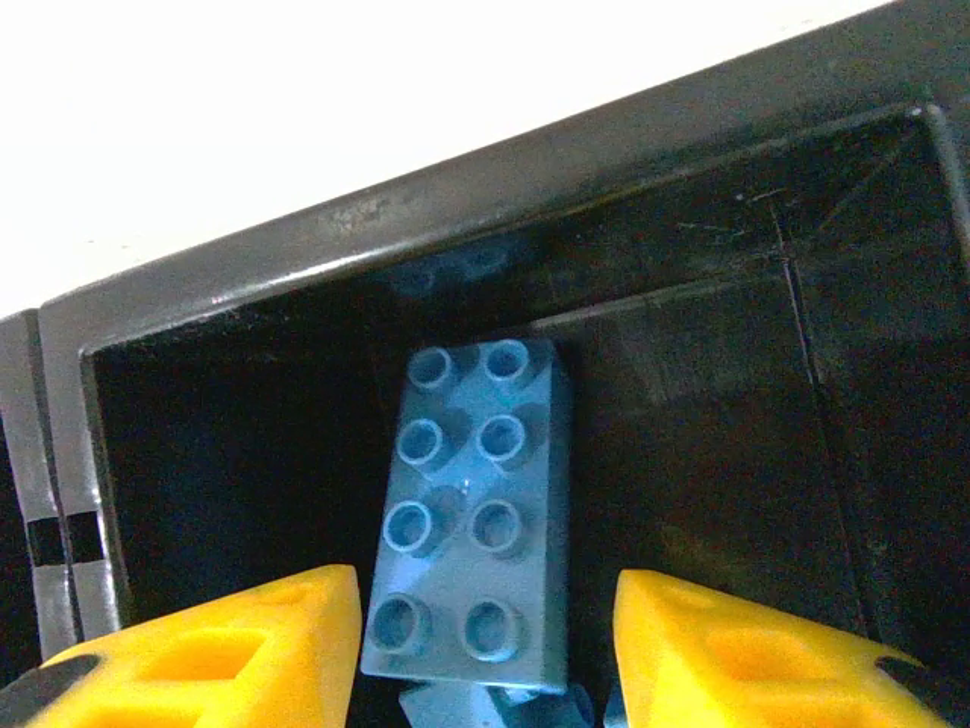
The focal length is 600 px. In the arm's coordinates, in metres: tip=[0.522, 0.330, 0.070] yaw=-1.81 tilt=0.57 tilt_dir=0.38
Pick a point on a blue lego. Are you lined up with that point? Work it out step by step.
Blue lego: pixel (470, 572)
Where the gripper would land: (507, 581)
Gap right in the picture ≈ -0.007 m
Gap up in the picture ≈ 0.000 m
Picture right, in the arm's axes = (cos(yaw), sin(yaw)) = (cos(-1.81), sin(-1.81)) = (-0.237, -0.972)
Picture up, in the arm's axes = (-sin(yaw), cos(yaw)) = (0.972, -0.237)
Move = gap right × picture right + gap up × picture up = -0.007 × (-0.237, -0.972) + 0.000 × (0.972, -0.237) = (0.002, 0.007) m
Target = tip + move = (0.522, 0.330) + (0.002, 0.007) = (0.524, 0.337) m
Length of the move = √(0.002² + 0.007²) = 0.007 m
Lined up (within 0.02 m)? 0.007 < 0.02, so yes
